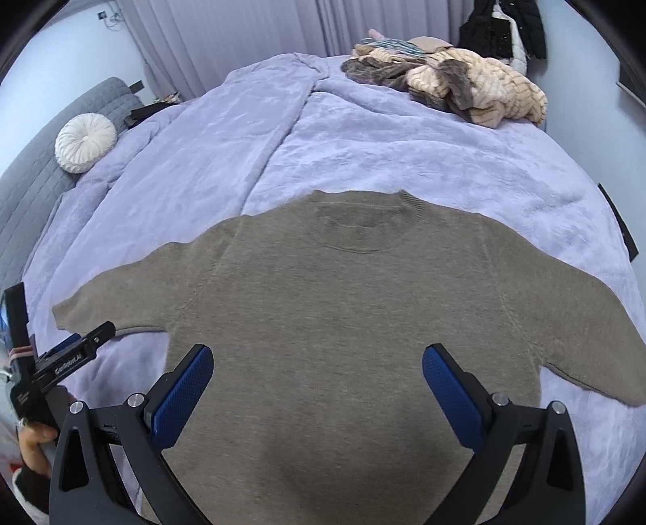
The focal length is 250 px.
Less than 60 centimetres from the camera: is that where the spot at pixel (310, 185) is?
yep
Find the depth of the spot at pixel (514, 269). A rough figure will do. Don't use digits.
twenty-two centimetres
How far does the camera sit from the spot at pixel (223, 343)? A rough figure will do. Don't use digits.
twenty-five centimetres
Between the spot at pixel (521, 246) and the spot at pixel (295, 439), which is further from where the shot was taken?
the spot at pixel (521, 246)
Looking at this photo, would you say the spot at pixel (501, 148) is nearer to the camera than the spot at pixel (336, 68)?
yep
